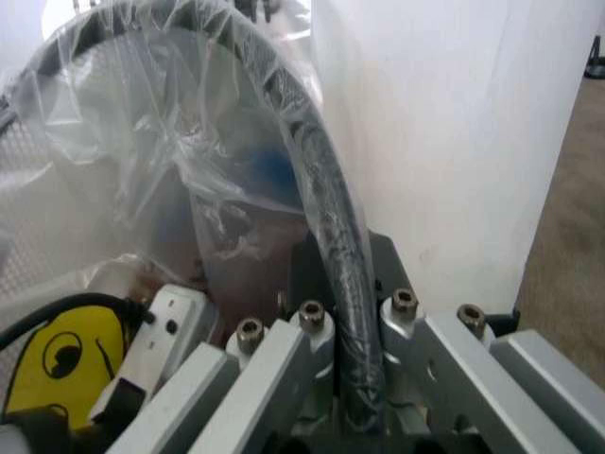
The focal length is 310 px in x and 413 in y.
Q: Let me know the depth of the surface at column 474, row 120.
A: About 419 mm.
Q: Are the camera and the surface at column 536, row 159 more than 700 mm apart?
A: No.
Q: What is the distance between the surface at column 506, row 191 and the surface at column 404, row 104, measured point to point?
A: About 197 mm.
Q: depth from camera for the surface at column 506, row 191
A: About 460 mm.
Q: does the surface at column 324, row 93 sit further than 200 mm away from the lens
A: Yes.
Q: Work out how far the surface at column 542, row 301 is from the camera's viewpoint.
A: About 646 mm.
